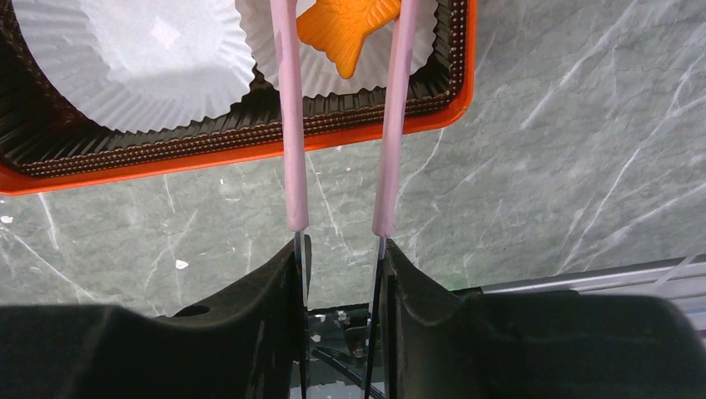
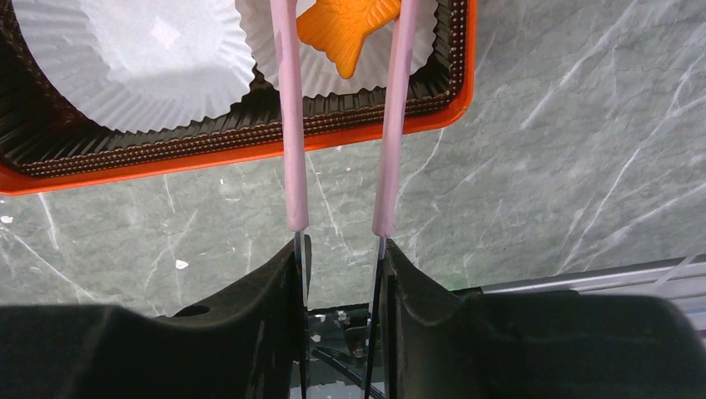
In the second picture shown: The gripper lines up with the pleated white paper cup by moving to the left.
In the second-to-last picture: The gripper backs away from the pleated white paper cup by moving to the right.
